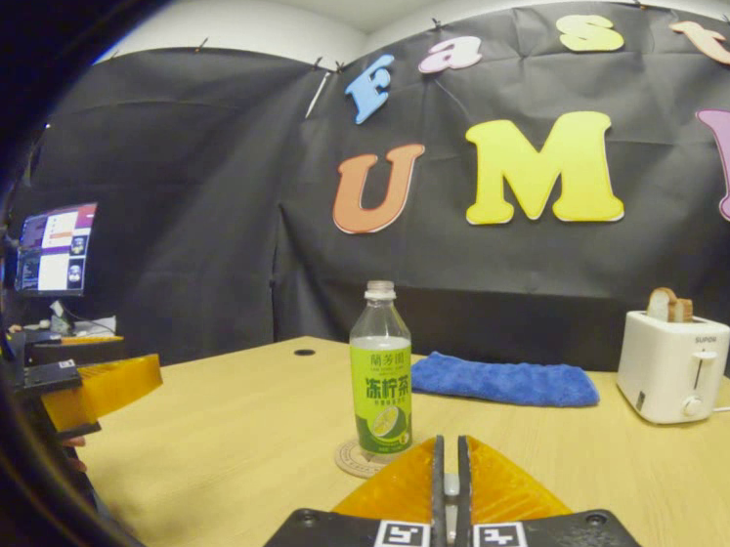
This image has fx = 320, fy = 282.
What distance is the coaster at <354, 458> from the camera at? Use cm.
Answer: 27.4
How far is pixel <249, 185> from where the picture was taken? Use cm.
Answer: 102.1
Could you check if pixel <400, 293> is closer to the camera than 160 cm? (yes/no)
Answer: yes
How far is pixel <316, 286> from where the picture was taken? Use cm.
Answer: 97.1
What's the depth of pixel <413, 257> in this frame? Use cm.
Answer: 76.6
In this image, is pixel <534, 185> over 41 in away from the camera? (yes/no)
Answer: no
